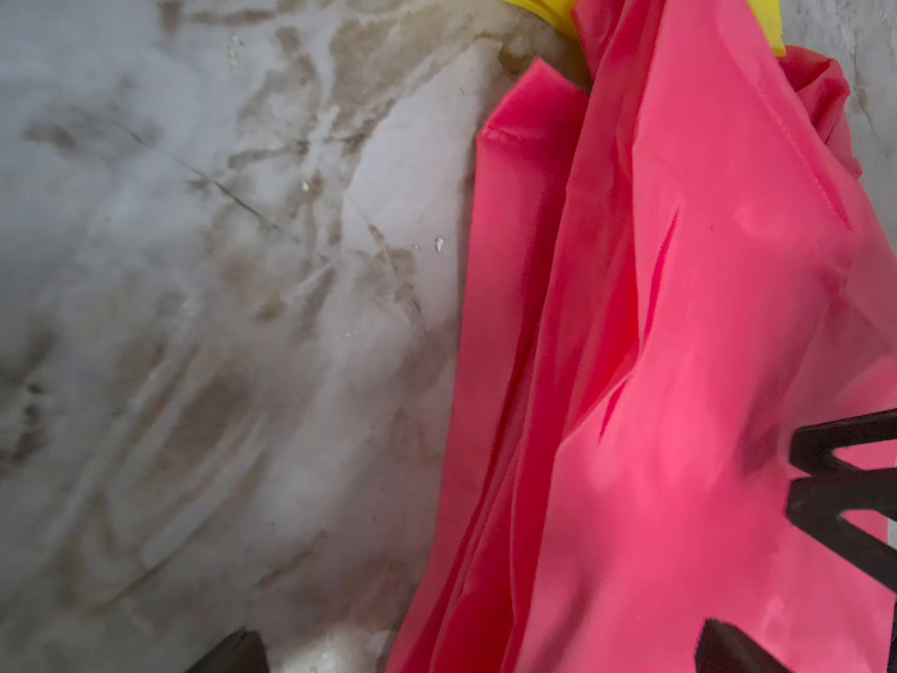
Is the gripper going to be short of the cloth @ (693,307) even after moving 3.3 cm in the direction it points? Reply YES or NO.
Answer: YES.
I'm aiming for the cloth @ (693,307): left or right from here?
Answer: My answer: right.
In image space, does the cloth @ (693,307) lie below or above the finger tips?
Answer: The cloth @ (693,307) appears above the finger tips in the picture.
